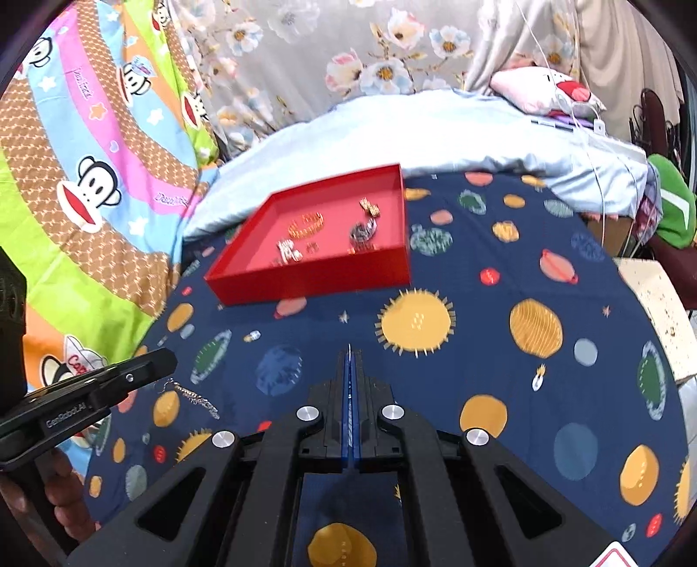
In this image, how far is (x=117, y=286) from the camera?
40.3 cm

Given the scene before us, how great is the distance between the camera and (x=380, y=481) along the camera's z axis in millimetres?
148

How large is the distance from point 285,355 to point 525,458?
223 millimetres

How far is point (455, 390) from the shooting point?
0.589ft

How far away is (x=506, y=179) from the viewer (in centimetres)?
37.2

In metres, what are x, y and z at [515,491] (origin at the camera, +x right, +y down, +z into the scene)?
(0.042, 0.050, 0.045)

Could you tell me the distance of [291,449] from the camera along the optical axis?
62 millimetres

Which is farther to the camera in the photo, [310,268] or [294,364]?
[310,268]

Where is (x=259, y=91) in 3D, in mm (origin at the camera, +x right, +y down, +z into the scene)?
(-407, -908, 912)

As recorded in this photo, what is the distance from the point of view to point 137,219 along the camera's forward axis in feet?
1.680

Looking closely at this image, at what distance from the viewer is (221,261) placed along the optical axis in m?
0.333

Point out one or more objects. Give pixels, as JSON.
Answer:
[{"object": "thin silver chain", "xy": [193, 397]}, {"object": "cartoon monkey blanket", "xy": [86, 174]}]

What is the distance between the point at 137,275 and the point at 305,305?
435mm

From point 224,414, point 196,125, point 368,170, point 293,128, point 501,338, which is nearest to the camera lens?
point 501,338

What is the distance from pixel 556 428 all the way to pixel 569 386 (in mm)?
36

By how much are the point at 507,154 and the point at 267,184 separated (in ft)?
1.650

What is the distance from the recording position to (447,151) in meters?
0.434

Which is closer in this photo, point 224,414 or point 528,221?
point 224,414
